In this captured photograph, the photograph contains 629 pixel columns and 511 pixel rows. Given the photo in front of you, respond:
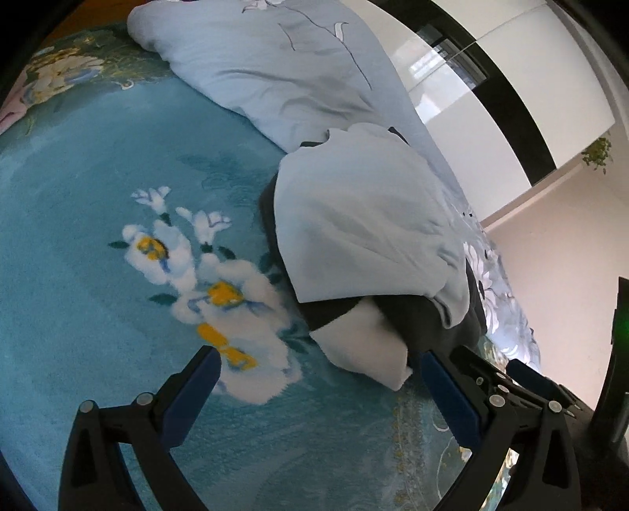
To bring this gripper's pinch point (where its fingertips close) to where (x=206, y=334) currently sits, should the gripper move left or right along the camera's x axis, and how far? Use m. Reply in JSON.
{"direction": "left", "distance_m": 0.073}

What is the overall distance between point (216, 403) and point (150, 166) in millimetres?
201

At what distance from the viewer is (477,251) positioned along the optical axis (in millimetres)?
536

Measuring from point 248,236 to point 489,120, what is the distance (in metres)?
1.642

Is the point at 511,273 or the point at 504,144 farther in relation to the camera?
the point at 511,273

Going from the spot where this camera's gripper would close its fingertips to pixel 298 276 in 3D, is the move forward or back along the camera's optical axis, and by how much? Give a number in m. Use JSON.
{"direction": "forward", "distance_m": 0.050}

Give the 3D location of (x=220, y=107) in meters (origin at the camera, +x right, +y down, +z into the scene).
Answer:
(-0.137, -0.234, 0.260)

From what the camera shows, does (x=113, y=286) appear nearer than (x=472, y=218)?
Yes

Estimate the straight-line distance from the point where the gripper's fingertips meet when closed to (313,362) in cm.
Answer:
6.0

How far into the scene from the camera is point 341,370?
191mm

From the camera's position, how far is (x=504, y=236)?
2325mm

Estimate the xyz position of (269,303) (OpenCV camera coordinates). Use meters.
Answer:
(-0.038, 0.023, 0.182)

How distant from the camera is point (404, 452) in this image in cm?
17.9

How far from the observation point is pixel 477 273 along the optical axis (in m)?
0.457

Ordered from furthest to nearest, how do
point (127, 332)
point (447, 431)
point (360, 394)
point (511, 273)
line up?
point (511, 273)
point (447, 431)
point (360, 394)
point (127, 332)

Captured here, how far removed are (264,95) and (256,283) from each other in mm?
263

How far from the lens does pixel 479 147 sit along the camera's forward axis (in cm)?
112.8

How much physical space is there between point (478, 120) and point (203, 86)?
154.0 centimetres

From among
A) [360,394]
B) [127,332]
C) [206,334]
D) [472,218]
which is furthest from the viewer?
[472,218]

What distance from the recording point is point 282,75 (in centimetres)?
26.5

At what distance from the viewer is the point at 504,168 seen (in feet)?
3.751

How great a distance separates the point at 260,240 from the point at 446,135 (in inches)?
59.50

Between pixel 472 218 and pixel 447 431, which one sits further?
pixel 472 218

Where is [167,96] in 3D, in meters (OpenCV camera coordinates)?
(-0.199, -0.234, 0.205)

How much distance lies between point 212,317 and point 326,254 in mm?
91

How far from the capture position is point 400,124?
665 mm

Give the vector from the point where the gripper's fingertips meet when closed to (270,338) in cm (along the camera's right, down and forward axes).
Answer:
(-3.4, 1.2, 3.8)
